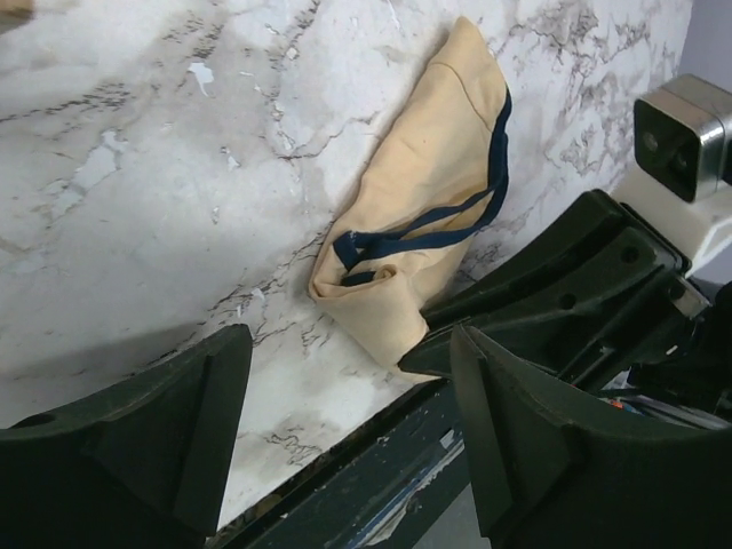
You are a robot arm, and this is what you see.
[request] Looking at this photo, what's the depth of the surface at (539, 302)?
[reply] 20.6 cm
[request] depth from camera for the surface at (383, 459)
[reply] 27.6 cm
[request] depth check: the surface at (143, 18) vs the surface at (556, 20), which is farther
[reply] the surface at (556, 20)
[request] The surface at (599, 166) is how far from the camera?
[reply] 42.1 cm
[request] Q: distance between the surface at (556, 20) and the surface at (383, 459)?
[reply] 30.0 cm
